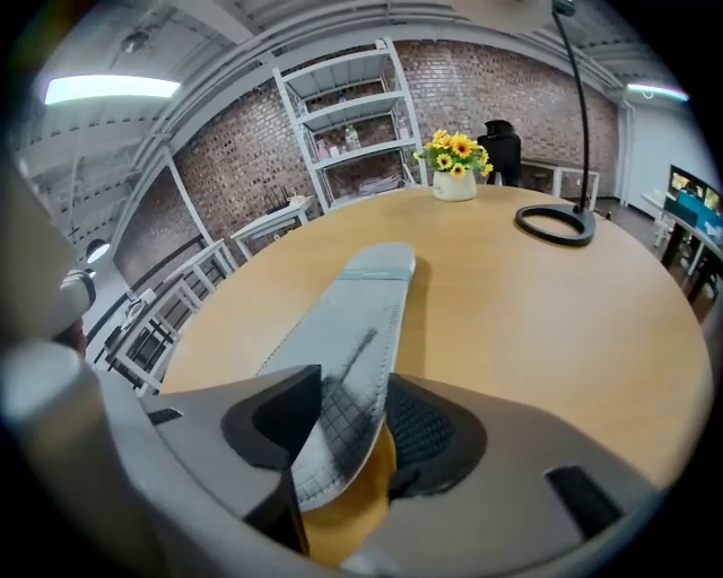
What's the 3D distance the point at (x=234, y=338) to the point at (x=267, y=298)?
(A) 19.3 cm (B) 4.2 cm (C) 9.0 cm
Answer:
(C)
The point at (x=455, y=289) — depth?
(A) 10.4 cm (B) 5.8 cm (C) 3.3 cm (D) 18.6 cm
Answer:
(D)
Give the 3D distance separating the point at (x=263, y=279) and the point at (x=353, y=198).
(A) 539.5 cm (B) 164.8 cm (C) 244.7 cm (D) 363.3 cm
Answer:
(B)
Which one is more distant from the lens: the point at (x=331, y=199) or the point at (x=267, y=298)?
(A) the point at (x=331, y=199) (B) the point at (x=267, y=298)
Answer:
(A)
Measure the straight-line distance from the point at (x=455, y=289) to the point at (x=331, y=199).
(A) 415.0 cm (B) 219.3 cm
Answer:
(B)
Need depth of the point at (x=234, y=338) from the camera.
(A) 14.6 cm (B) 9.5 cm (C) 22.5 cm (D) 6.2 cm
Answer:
(C)
